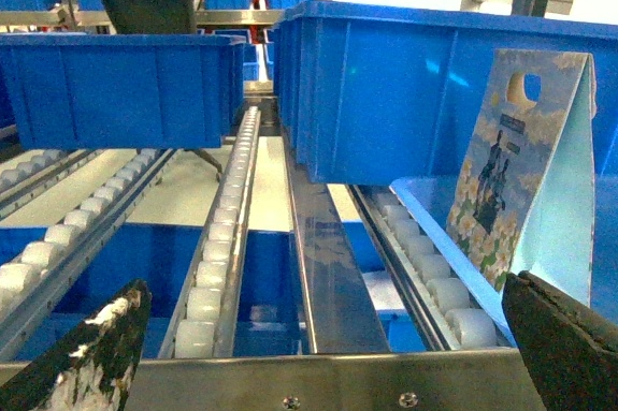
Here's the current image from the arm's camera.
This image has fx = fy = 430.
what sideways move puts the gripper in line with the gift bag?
0.130 meters to the right
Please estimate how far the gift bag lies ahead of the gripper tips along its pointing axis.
About 0.141 meters
